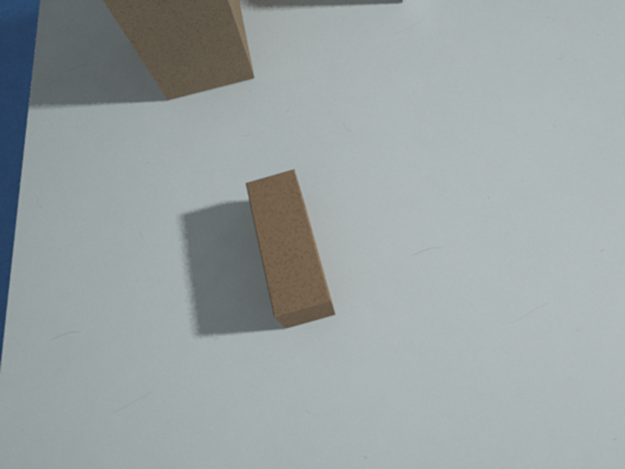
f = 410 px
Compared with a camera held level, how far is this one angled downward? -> Approximately 66 deg.
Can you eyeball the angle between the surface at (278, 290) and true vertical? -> Approximately 90 deg.
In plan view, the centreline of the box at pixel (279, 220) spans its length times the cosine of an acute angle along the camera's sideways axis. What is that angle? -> Approximately 76 deg.
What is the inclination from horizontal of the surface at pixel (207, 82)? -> Approximately 90 deg.
